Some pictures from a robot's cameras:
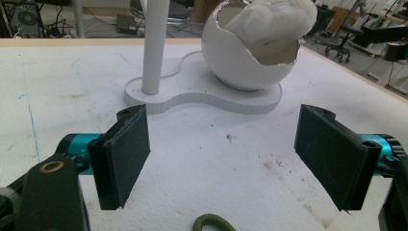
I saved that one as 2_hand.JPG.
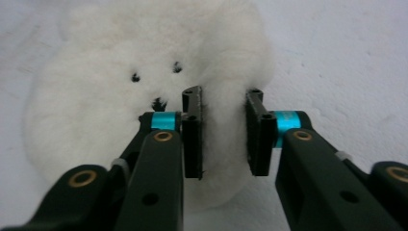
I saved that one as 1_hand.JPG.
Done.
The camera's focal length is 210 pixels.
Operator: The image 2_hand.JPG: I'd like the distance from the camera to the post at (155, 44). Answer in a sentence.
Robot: The camera is 20.9 centimeters from the post at (155, 44).
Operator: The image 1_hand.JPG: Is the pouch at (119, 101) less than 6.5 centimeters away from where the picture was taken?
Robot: no
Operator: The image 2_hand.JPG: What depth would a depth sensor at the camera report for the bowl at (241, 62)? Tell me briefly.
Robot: Roughly 24.8 centimeters.
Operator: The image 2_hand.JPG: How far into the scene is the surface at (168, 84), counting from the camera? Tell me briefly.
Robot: Somewhere near 26.5 centimeters.
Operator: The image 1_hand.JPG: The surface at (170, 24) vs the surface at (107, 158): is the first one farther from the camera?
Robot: yes
